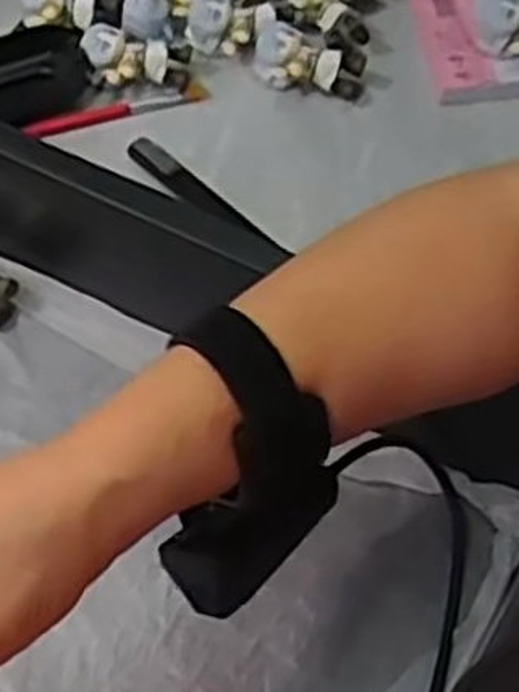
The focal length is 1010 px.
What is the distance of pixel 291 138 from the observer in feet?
1.91

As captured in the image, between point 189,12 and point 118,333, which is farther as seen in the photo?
point 189,12

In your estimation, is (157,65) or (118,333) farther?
(157,65)

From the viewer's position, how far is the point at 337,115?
1.916 ft

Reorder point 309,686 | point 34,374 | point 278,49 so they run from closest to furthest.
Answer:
1. point 309,686
2. point 34,374
3. point 278,49

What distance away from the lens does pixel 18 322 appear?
518mm

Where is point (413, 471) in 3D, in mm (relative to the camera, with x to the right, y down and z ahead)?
(69, 56, 451)

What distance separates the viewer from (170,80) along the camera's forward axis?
0.60 metres

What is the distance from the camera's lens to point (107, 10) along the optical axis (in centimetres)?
61.4

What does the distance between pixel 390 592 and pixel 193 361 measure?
0.16m

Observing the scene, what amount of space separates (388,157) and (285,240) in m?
0.08

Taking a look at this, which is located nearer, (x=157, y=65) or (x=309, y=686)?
(x=309, y=686)

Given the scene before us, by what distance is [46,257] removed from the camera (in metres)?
0.52

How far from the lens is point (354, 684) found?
0.40 m

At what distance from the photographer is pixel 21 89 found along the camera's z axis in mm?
611

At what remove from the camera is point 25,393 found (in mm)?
495

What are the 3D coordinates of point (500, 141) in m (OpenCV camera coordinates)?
(0.134, -0.112, 0.578)

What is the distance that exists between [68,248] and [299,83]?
166mm

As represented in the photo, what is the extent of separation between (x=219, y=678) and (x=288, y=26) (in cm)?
36.1

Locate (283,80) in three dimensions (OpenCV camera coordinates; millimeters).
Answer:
(14, -145, 588)

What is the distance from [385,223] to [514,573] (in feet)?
0.53

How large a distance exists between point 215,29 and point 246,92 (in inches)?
1.64

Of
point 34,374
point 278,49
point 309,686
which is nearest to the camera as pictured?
point 309,686
